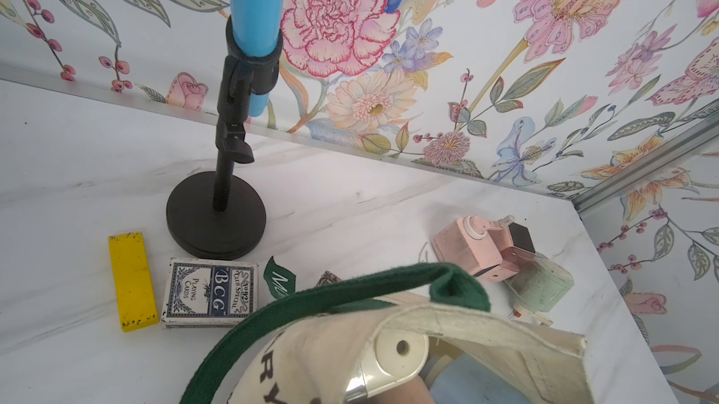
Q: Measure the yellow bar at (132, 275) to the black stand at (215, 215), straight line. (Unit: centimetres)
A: 9.9 centimetres
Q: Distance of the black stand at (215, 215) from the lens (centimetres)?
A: 34.2 centimetres
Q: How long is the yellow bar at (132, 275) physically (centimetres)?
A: 9.0 centimetres
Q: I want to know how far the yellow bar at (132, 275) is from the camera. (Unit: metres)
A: 0.290 metres
